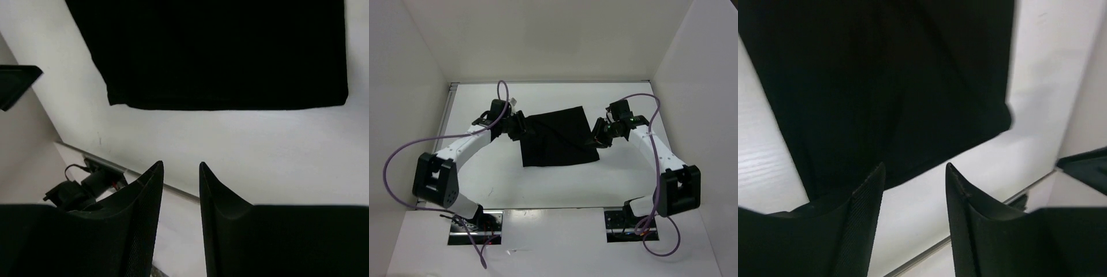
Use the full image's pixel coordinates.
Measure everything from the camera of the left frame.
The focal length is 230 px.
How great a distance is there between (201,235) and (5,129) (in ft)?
2.117

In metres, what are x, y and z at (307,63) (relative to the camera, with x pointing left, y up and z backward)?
(-0.097, 0.060, -0.185)

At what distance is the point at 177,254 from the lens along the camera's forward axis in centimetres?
64.2

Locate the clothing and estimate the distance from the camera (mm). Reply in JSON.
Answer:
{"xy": [225, 52], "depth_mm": 220}

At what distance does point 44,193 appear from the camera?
2.569 ft

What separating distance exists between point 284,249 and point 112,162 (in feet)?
1.911

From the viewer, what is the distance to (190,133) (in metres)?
0.335

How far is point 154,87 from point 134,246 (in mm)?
265

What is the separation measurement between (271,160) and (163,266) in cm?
70.3

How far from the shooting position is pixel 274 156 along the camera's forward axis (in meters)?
0.267

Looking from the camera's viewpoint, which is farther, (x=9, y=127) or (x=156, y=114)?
(x=9, y=127)

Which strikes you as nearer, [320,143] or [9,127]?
[320,143]

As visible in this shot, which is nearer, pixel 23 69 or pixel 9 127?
pixel 23 69

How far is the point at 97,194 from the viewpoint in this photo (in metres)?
0.584

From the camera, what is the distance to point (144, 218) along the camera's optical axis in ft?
0.278

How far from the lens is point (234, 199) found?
0.280ft

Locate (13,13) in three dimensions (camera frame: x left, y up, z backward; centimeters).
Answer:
(36.7, 25.9, -47.0)

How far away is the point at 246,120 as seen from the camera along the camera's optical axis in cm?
26.4
